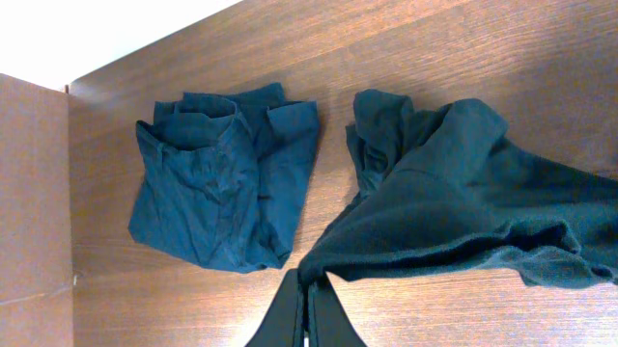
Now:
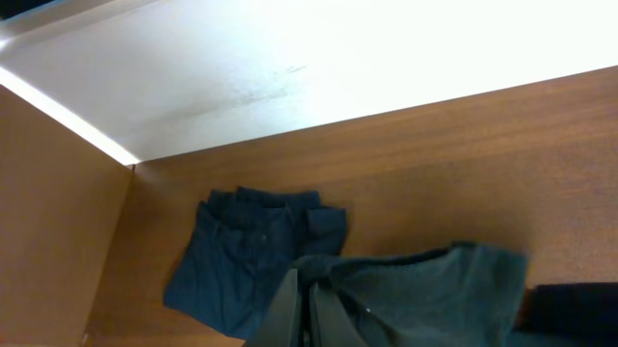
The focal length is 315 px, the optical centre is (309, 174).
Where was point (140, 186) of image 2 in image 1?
[80, 110]
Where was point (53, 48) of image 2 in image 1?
out of view
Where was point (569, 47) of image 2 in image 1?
out of view
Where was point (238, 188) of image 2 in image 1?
[184, 95]
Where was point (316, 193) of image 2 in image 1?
[277, 84]
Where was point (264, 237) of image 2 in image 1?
[218, 154]
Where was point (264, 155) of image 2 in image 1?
[208, 43]
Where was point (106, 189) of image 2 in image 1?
[38, 121]
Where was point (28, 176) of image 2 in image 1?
out of view
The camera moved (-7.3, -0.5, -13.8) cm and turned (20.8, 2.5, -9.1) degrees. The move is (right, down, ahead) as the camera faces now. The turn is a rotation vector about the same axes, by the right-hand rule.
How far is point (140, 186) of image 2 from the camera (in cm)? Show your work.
In image 1: (80, 110)
Lens distortion: small
With the camera's turn undone = (80, 110) rotated by (-20.8, -2.5, 9.1) degrees = (69, 188)
Shift in x = 69 - 140 = -71 px
Pixels from centre = 69 - 309 = -240 px
Depth = (focal length * move right - pixels from centre * move ahead) / shift = (315 * (-7.3) - (-240) * (-13.8)) / (-71) = (-2299.5 - 3312) / (-71) = -5611.5 / (-71) = 79.0 cm
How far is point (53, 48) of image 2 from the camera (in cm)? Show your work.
In image 1: out of view, so can't triangulate
Depth by eye ≈ 53.2 cm
